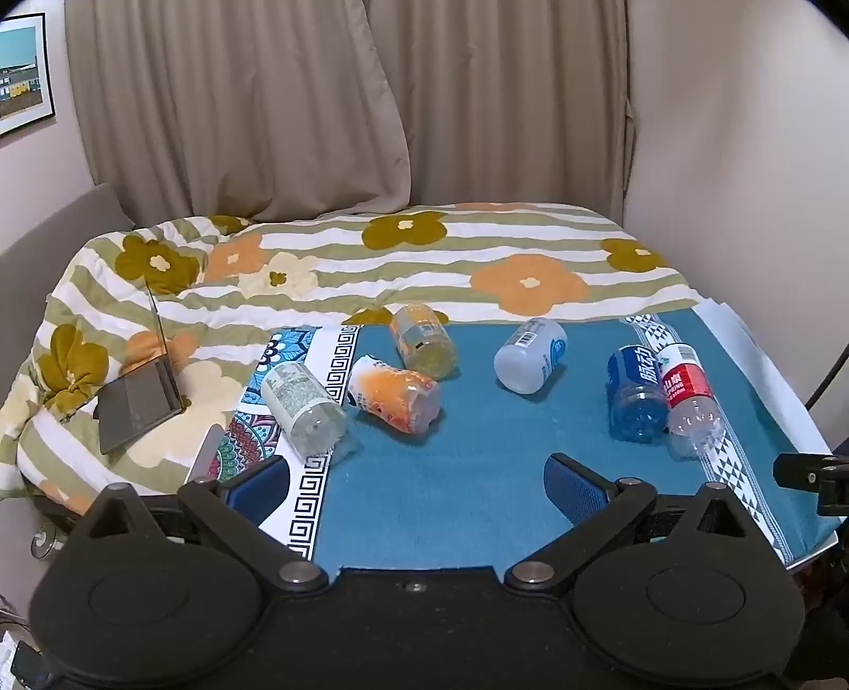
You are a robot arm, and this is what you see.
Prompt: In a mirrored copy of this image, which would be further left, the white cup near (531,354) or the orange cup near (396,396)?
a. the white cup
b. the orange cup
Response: a

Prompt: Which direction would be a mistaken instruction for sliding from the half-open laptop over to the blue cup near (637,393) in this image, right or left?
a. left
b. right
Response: a

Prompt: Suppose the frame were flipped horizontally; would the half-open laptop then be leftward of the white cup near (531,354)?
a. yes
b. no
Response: b

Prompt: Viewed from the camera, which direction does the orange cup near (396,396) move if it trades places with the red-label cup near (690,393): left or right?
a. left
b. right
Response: b

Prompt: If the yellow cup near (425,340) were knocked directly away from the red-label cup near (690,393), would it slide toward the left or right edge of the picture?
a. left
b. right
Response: a

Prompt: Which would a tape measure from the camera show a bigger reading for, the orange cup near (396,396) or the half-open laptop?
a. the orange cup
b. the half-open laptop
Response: b

